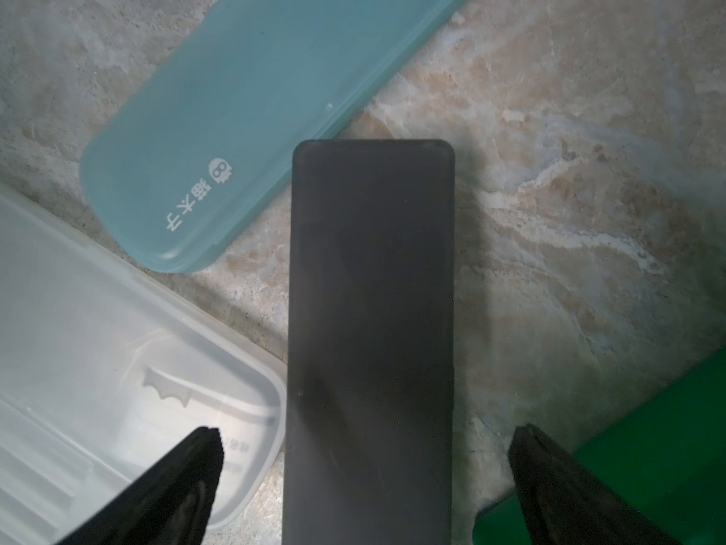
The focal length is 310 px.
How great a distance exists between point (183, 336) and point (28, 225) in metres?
0.093

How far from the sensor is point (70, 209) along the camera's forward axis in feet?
0.502

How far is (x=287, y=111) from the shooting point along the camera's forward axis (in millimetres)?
140

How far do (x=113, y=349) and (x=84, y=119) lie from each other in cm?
11.1

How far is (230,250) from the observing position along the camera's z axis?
0.151 m

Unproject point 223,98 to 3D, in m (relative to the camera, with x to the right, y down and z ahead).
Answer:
(-0.065, -0.076, 0.141)

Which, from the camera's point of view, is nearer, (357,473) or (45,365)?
(357,473)

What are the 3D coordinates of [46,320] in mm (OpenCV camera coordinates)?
(-153, 22, 145)

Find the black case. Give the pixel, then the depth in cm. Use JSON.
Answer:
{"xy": [370, 282], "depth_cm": 12.1}

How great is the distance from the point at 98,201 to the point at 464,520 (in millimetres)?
222

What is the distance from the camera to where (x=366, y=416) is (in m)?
0.122

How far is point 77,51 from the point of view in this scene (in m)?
0.156

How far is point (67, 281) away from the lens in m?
0.144

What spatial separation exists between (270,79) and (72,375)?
6.41 inches

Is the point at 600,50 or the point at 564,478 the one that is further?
the point at 600,50

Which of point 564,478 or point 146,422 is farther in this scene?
point 146,422

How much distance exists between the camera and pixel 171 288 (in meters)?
0.150

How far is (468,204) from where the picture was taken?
144mm
